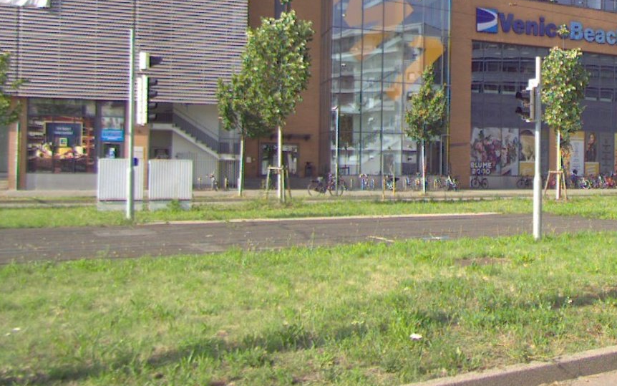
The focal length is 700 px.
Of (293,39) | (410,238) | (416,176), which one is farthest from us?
(416,176)

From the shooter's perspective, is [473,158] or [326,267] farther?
[473,158]

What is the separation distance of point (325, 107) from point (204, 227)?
2959 centimetres

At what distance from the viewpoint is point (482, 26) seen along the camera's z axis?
163ft

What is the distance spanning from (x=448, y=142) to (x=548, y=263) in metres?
37.8

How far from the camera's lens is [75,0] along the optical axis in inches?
1562

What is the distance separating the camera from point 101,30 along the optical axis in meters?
39.8

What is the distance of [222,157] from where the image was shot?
1759 inches

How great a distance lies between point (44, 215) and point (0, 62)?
625 inches

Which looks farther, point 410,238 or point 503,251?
point 410,238

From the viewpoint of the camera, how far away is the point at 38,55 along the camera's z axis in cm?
3946

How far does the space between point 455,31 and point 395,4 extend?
22.2 feet

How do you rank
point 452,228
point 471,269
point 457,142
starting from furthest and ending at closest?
point 457,142, point 452,228, point 471,269

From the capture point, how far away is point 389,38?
45.3m

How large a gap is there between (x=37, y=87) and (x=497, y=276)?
35495 millimetres

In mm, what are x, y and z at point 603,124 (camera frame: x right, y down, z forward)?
(23581, -5183, 53196)

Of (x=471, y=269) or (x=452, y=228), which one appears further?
(x=452, y=228)

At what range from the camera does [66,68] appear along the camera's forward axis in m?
39.6

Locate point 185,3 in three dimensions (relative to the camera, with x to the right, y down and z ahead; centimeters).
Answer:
(-651, -997, 4039)

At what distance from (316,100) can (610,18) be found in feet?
82.6

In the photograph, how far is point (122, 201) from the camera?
59.0ft

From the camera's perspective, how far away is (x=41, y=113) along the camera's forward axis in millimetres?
40148

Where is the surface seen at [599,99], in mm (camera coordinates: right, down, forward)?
(23174, -7154, 53128)
